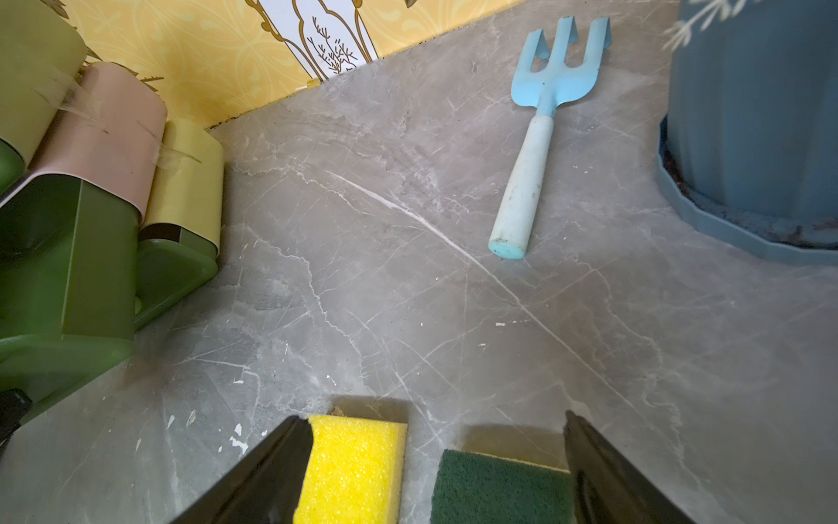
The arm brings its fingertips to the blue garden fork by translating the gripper 9.9 cm right, 10.2 cm up and 19.7 cm forward.
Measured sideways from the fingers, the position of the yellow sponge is 4.7 cm left.
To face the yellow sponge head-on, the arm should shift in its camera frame down.
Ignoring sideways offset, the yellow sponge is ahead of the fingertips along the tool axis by 4.5 cm.
